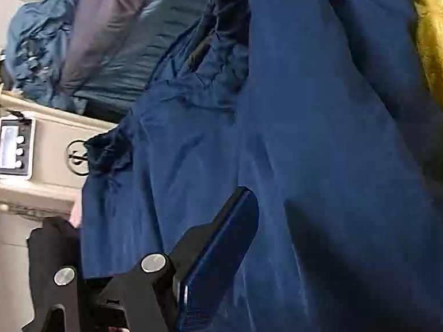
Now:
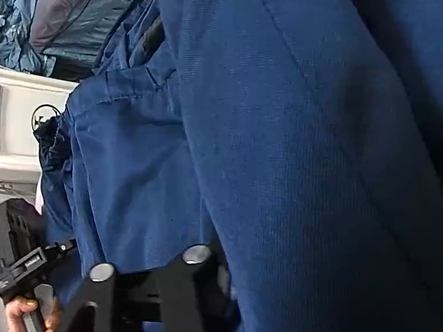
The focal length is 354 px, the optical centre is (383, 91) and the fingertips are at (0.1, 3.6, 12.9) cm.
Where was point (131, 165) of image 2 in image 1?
[186, 143]
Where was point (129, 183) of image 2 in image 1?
[184, 155]
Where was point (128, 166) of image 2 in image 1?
[182, 143]
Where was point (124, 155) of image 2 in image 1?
[182, 136]
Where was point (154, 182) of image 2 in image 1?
[201, 153]
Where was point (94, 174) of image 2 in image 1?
[158, 152]
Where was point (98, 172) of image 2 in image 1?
[161, 149]
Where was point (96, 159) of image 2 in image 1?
[161, 140]
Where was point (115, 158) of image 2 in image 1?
[175, 138]
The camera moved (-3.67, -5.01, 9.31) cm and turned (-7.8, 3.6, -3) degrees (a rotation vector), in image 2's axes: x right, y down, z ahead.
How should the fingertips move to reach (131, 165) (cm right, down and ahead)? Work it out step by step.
Same point in image 1: (186, 143)
Lens distortion: too large to triangulate
Depth ≈ 17.3 cm
Right of the camera ≈ -15.4 cm
Down from the camera ≈ 4.5 cm
Offset = (right, down, depth) - fingertips = (-15.4, 4.5, 17.3) - (0.1, 3.6, 12.9) = (-15.5, 0.9, 4.4) cm
Would the fingertips close on that exact spot? no
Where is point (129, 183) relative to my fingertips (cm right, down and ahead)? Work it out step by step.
Same point in image 1: (184, 155)
Lens distortion: too large to triangulate
Depth ≈ 16.9 cm
Right of the camera ≈ -15.4 cm
Down from the camera ≈ 5.6 cm
Offset = (right, down, depth) - fingertips = (-15.4, 5.6, 16.9) - (0.1, 3.6, 12.9) = (-15.5, 2.0, 4.0) cm
Would the fingertips close on that exact spot? no
